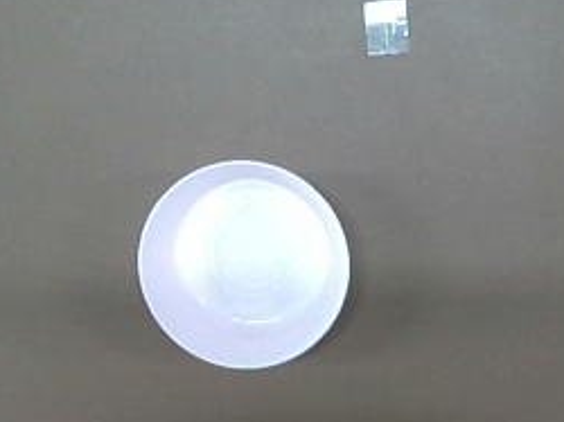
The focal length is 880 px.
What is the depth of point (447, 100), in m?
0.51
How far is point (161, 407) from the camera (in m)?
0.56
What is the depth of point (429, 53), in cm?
50.1
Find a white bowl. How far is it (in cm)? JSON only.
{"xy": [242, 244], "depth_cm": 52.8}
